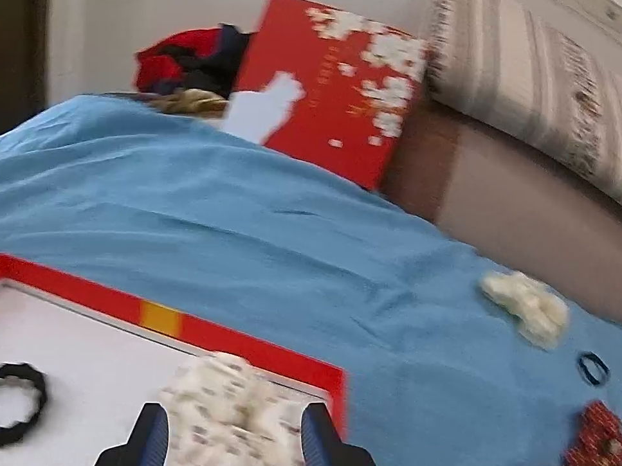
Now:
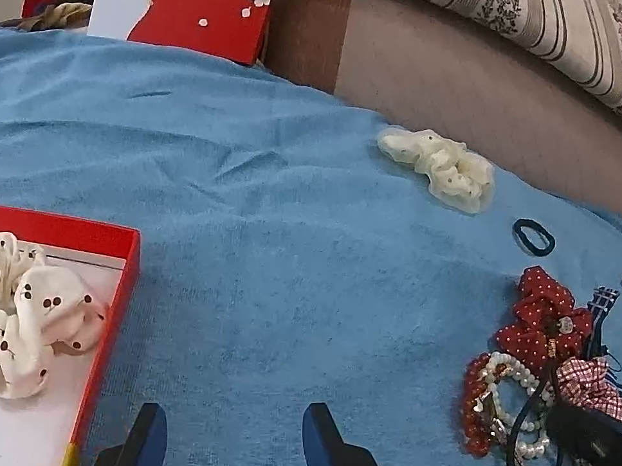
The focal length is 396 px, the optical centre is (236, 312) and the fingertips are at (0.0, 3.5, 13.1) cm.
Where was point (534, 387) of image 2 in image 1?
out of view
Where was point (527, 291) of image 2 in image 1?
[588, 420]
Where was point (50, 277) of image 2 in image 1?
[296, 411]
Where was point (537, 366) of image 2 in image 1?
out of view
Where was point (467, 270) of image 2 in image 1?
[547, 403]
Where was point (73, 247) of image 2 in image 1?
[285, 375]
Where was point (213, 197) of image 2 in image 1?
[372, 333]
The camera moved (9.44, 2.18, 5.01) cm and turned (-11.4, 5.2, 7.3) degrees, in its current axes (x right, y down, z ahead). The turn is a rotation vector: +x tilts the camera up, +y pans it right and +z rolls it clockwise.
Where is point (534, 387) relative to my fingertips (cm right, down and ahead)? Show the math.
Same point in image 1: out of view, so can't triangulate
Estimated depth ≈ 20.3 cm
Right of the camera ≈ 19.7 cm
Down from the camera ≈ 4.9 cm
From the fingertips = (right, down, depth) - fingertips = (19.7, 4.9, 20.3) - (0.0, 3.5, 13.1) = (19.7, 1.4, 7.2) cm
If I closed now, would that point be between the fingertips? no
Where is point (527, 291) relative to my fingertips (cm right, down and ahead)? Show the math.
Same point in image 1: (588, 420)
Lens distortion: too large to triangulate
Estimated depth ≈ 23.2 cm
Right of the camera ≈ 21.4 cm
Down from the camera ≈ -1.5 cm
From the fingertips = (right, down, depth) - fingertips = (21.4, -1.5, 23.2) - (0.0, 3.5, 13.1) = (21.4, -5.0, 10.1) cm
If I closed now, would that point be between the fingertips? no
